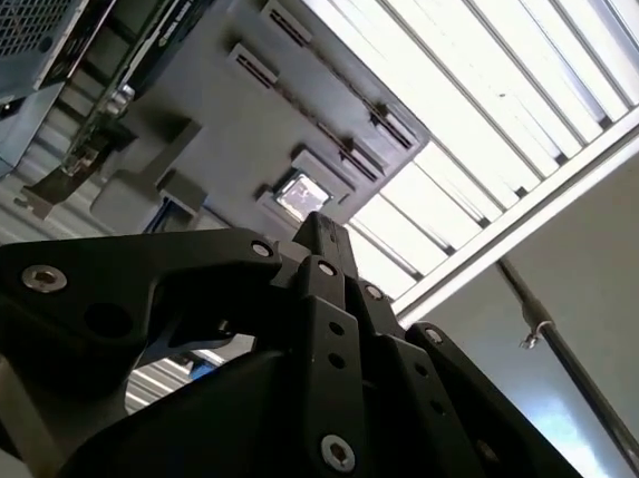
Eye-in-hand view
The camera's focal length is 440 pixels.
Looking from the camera, how much further away is point x=543, y=362 than point x=211, y=57? (Unit: millimeters) Answer: approx. 996 millimetres
Need depth of point x=380, y=89 from the camera. (Unit: millimeters) Answer: approx. 334 millimetres
Depth-wise, point x=384, y=79 or point x=560, y=345: which comes first? Answer: point x=384, y=79
